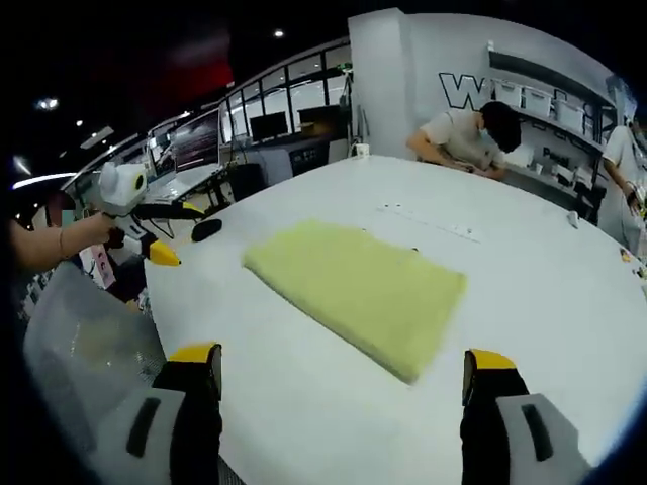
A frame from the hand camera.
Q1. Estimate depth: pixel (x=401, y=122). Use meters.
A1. 2.061

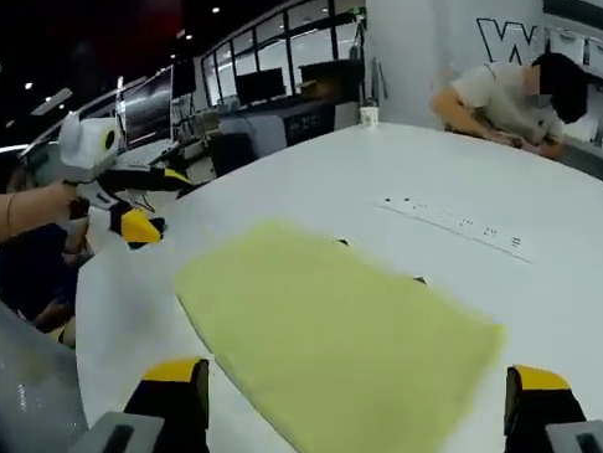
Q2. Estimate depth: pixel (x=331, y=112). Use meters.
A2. 2.258

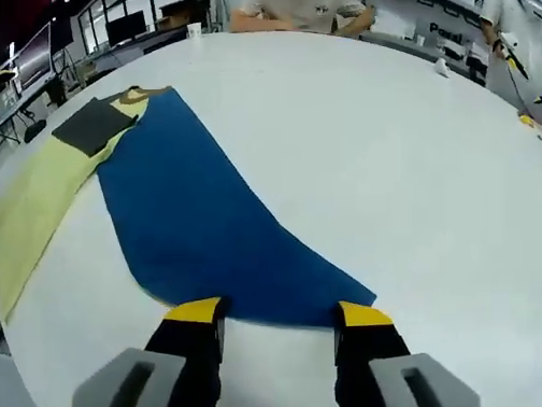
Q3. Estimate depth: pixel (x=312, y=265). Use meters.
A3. 0.138

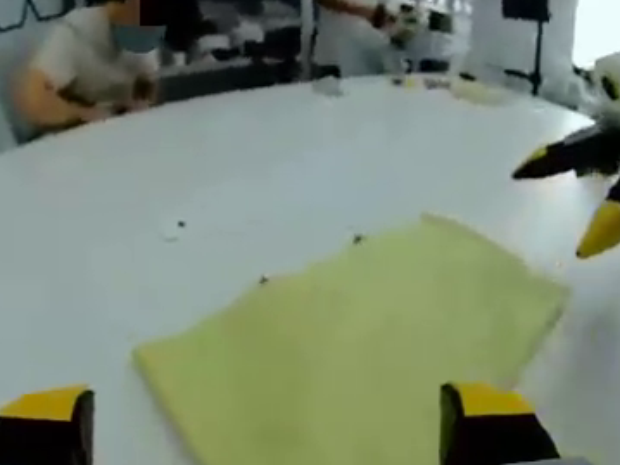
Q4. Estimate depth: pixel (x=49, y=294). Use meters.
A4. 0.292

